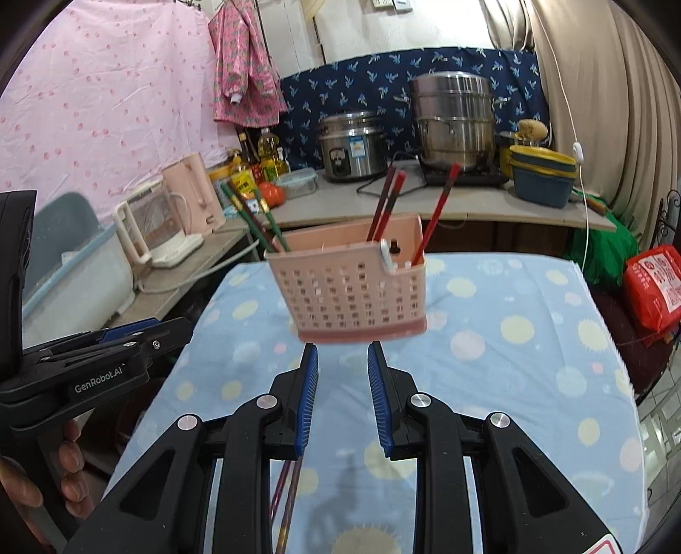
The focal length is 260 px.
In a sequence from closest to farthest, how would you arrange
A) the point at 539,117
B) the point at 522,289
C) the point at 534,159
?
the point at 522,289
the point at 534,159
the point at 539,117

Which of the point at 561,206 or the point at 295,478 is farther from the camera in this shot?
the point at 561,206

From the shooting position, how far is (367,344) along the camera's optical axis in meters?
0.352

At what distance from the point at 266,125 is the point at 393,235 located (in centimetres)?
104.6

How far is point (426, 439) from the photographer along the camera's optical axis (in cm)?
6.2

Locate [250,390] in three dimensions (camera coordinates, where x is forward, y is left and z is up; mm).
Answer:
(320, 124, -139)

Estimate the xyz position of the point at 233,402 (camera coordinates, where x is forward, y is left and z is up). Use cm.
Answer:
(30.8, 14.6, -15.4)

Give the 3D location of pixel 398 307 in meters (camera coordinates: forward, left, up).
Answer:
(0.326, -0.071, -0.026)

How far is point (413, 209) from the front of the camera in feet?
2.069

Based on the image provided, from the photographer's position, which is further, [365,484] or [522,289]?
[522,289]

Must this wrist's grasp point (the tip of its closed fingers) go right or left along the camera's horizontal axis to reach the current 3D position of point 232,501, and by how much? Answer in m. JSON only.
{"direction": "left", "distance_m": 0.025}

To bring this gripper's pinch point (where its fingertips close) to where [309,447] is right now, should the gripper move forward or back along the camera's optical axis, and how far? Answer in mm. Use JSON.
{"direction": "forward", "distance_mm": 116}

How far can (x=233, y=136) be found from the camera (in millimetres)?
1012

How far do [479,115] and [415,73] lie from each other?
1.461ft

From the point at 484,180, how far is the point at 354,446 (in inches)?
31.16

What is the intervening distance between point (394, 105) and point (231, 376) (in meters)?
1.137

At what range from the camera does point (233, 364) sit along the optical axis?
366mm

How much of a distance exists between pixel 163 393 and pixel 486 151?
1.008 metres

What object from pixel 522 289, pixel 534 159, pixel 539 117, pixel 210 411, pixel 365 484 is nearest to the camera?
pixel 365 484

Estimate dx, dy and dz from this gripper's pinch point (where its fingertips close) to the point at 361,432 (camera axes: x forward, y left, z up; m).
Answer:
(0.121, -0.020, -0.119)

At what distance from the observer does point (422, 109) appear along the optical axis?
648mm

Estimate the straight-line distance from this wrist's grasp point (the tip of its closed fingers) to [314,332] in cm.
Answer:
24.2

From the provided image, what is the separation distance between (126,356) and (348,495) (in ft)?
0.740

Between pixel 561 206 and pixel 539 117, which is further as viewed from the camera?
pixel 539 117

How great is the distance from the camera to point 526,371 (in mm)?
251

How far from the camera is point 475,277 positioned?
41.6cm

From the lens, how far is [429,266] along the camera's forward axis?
46.6 cm
